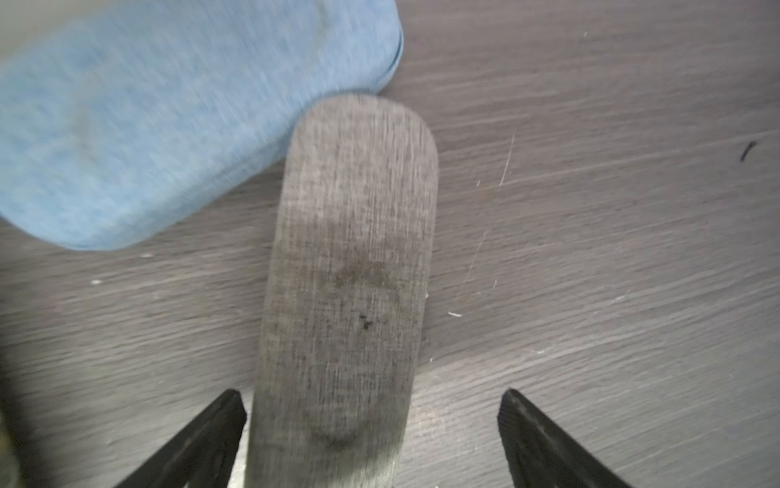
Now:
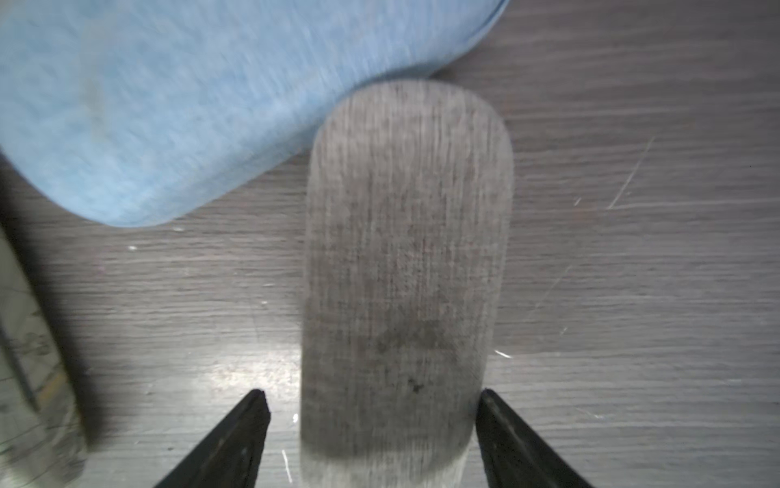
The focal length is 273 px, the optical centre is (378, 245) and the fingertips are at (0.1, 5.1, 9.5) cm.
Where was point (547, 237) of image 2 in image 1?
[464, 212]
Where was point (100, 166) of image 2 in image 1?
[80, 187]
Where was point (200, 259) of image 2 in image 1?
[170, 280]
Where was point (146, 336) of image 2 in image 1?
[109, 374]
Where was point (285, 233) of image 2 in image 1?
[253, 242]
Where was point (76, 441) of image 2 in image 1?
out of view
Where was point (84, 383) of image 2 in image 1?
[29, 451]
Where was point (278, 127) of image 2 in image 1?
[244, 145]
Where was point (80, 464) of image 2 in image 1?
out of view
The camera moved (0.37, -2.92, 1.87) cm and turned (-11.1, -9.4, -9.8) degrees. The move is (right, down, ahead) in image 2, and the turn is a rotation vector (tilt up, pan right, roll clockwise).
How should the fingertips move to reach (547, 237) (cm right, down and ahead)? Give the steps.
Same point in image 1: (464, 212)
Lens distortion: small
With the camera's turn undone = (464, 212) rotated by (11.1, 9.4, 9.8) degrees = (531, 173)
Parallax in y = 173 - 237 = -64 px
Pixels from centre = 173 - 245 = -72 px
Depth = (focal length * move down - pixels from centre * move ahead) / parallax = (273 * (-2.92) - (-72) * 1.87) / (-64) = (-797.16 - (-134.64)) / (-64) = -662.52 / (-64) = 10.4 cm
Right of the camera = (x - centre x) * depth / focal length = (547 - 378) * 10.4 / 273 = 6.4 cm
Down from the camera = (y - centre y) * depth / focal length = (237 - 245) * 10.4 / 273 = -0.3 cm
From the fingertips = (right, down, depth) - fingertips = (6.4, -0.3, 10.4) - (0.1, 5.1, 9.5) = (6.3, -5.4, 0.9) cm
Would closing now pinch that exact spot? no
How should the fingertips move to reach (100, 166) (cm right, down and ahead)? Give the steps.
Same point in image 1: (80, 187)
Lens distortion: small
With the camera's turn undone = (80, 187) rotated by (11.1, 9.4, 9.8) degrees = (164, 98)
Parallax in y = 98 - 166 = -68 px
Pixels from centre = 98 - 245 = -147 px
Depth = (focal length * move down - pixels from centre * move ahead) / parallax = (273 * (-2.92) - (-147) * 1.87) / (-68) = (-797.16 - (-274.89)) / (-68) = -522.27 / (-68) = 7.7 cm
Right of the camera = (x - centre x) * depth / focal length = (100 - 378) * 7.7 / 273 = -7.8 cm
Down from the camera = (y - centre y) * depth / focal length = (166 - 245) * 7.7 / 273 = -2.2 cm
From the fingertips = (right, down, depth) - fingertips = (-7.8, -2.2, 7.7) - (0.1, 5.1, 9.5) = (-7.9, -7.3, -1.8) cm
Would closing now pinch that exact spot? no
